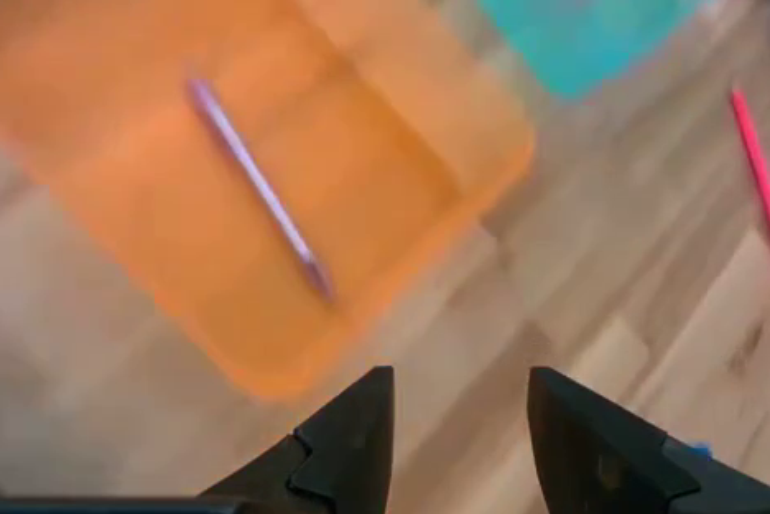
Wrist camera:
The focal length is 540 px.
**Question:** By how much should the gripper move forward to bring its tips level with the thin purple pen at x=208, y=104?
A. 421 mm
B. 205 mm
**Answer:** B. 205 mm

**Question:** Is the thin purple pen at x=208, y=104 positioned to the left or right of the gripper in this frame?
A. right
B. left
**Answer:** B. left

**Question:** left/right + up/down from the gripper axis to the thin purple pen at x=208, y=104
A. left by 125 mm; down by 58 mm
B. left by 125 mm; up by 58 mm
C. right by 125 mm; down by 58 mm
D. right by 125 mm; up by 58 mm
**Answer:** B. left by 125 mm; up by 58 mm

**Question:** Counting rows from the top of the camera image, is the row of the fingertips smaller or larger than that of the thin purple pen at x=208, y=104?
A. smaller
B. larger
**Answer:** B. larger

